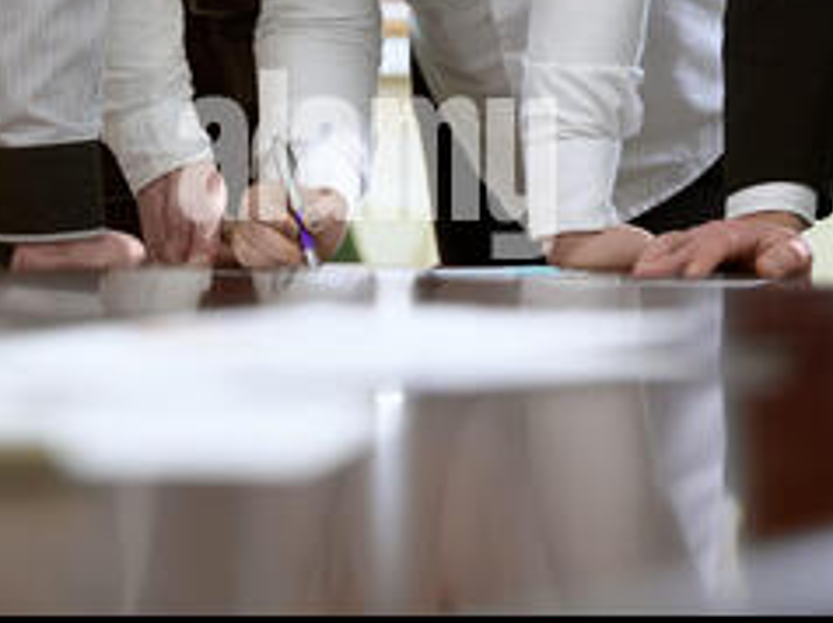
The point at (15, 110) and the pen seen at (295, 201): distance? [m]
0.32 meters

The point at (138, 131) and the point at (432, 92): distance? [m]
0.47 meters

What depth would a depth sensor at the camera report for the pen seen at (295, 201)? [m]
2.83 meters

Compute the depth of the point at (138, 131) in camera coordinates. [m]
2.92 meters

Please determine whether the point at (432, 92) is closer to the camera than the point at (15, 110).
no

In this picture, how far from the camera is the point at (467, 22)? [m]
3.08 meters

